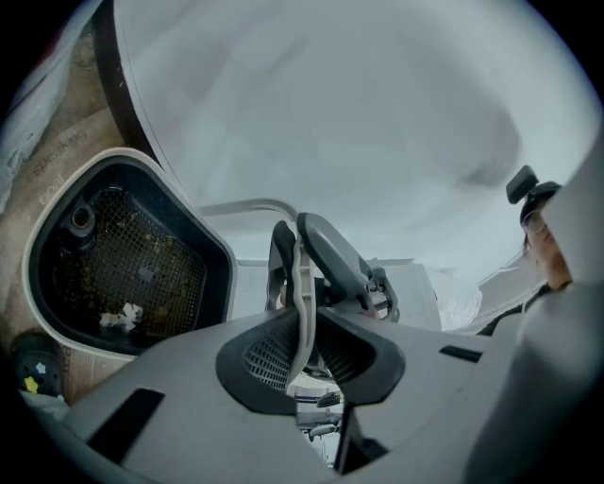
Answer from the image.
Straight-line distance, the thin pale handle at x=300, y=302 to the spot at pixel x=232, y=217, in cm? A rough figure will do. approx 32 cm
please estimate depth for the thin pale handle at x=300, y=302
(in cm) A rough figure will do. I'd say 10 cm.
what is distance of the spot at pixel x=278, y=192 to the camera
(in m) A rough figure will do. Around 0.28 m.
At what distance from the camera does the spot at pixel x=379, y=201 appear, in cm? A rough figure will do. I'd say 28 cm.
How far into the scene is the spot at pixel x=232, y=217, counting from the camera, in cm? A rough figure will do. 34 cm from the camera.
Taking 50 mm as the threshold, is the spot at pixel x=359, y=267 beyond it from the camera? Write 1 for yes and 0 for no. 1
